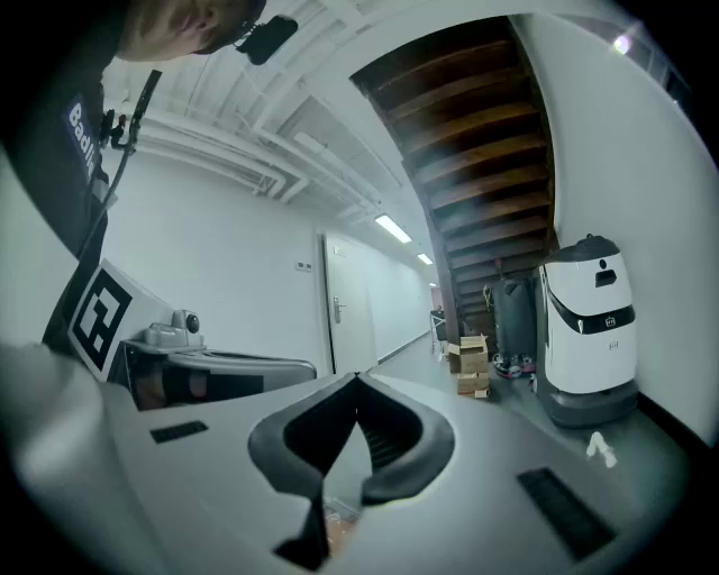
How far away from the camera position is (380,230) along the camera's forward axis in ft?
11.20

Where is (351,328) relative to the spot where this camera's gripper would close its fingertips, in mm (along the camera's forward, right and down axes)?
(2134, -95, 464)

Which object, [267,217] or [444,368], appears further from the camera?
[444,368]

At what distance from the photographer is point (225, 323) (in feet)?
3.66

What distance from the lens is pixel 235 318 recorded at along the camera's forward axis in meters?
1.19

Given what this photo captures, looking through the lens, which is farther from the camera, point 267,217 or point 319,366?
point 319,366

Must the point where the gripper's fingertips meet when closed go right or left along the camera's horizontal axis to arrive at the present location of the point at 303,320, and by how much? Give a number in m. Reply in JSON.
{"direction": "left", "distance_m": 0.571}

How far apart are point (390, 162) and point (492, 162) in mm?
1026

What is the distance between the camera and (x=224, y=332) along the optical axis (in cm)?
109.4

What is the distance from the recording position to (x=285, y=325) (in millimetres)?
1553

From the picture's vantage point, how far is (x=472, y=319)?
2.63 m

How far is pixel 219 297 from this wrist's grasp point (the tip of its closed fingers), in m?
1.48

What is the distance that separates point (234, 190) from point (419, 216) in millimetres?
2886

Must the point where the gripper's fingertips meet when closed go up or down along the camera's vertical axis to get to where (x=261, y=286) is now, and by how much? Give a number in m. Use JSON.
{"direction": "up", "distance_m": 0.082}

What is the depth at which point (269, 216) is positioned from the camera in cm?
156.4

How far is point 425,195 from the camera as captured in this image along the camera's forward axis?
4.508ft

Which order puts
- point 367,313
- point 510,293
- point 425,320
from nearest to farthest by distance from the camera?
point 510,293 < point 367,313 < point 425,320

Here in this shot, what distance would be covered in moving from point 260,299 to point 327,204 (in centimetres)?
165.5

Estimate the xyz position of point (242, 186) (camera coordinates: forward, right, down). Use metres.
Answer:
(1.337, -1.159, -1.028)

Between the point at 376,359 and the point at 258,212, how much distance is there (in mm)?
2602

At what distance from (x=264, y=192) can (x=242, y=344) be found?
152.5cm

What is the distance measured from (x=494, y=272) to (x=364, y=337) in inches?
78.24

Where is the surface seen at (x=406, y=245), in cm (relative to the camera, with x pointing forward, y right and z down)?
(426.8, 124.3, -117.4)

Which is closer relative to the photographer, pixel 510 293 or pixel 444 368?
pixel 510 293

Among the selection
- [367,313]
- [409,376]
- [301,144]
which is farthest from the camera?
[367,313]

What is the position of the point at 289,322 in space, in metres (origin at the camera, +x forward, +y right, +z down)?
(1.585, -0.683, 0.323)

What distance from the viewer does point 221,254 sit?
3.818 feet
